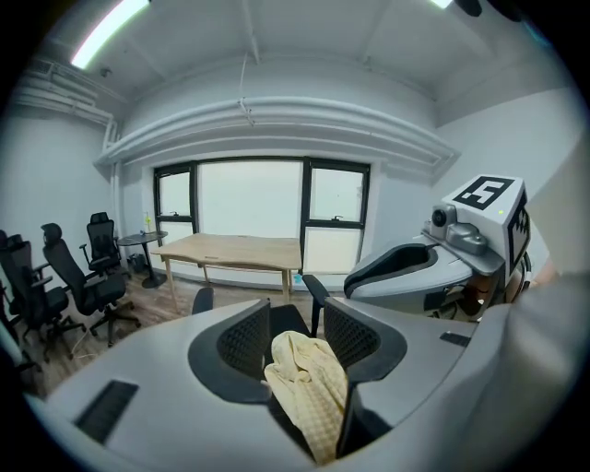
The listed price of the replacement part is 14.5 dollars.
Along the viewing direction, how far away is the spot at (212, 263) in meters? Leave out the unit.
1.01
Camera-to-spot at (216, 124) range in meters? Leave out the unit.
1.23
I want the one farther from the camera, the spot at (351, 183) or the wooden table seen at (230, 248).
spot at (351, 183)
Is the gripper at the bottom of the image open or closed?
Partly open, around yellowish fabric
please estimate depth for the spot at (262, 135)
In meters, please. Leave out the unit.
1.51
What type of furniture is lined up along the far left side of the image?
Black office chairs
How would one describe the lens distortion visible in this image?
Strong fisheye distortion with dark corners
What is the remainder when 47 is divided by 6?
5
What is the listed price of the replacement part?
14.5 dollars
